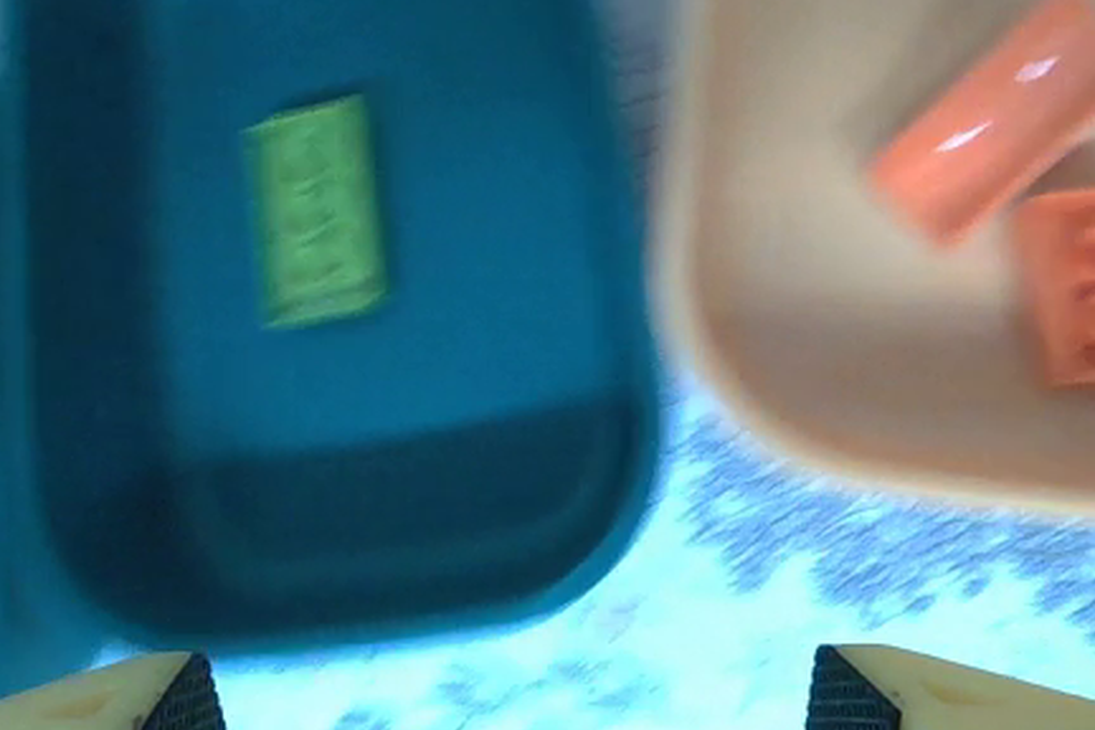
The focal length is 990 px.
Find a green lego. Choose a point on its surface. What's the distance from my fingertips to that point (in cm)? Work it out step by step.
Where the fingertips would meet: pixel (516, 695), depth ≈ 9.3 cm
Green lego: pixel (313, 209), depth ≈ 29.7 cm
Ahead = object depth − fingertip depth = 29.7 − 9.3 = 20.4 cm
Right of the fingertips ≈ -5.9 cm
Down from the fingertips ≈ -6.8 cm
Total distance = √(ahead² + right² + down²) = √(20.4² + (-5.9)² + (-6.8)²) = 22.3 cm
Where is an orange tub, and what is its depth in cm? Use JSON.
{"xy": [751, 323], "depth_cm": 27.7}
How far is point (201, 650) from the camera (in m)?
0.226
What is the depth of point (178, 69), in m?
0.328
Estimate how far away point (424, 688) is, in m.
0.278
